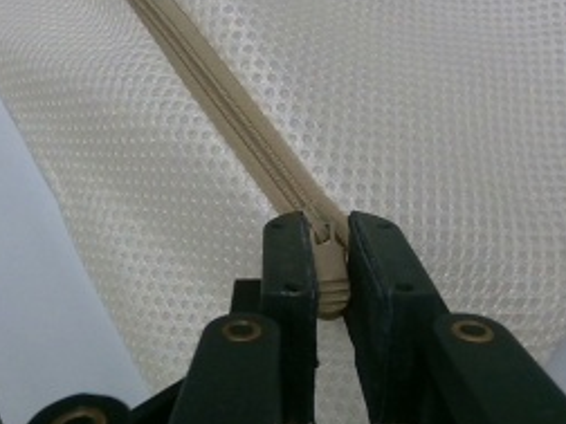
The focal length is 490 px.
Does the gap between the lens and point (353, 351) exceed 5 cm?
yes
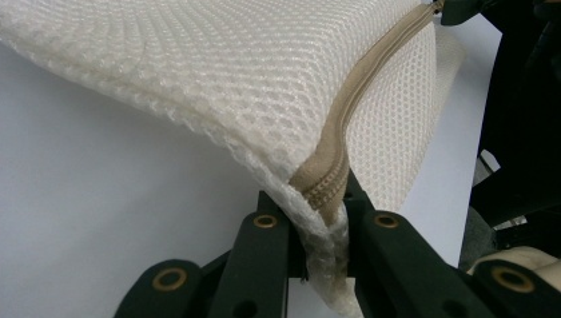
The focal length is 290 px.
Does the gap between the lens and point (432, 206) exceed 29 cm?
no
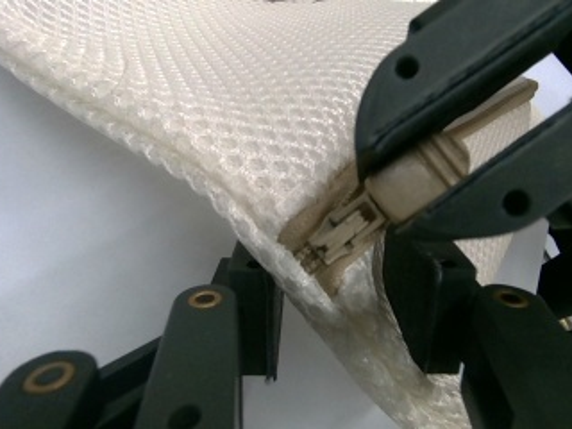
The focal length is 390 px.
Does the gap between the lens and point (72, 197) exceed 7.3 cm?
yes
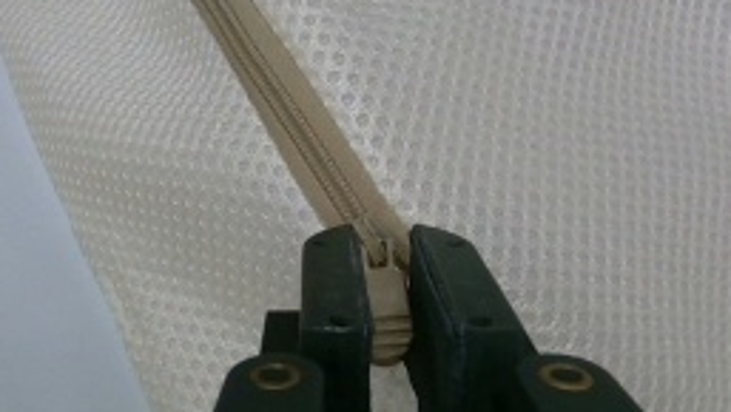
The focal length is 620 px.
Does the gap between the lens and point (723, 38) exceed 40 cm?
no
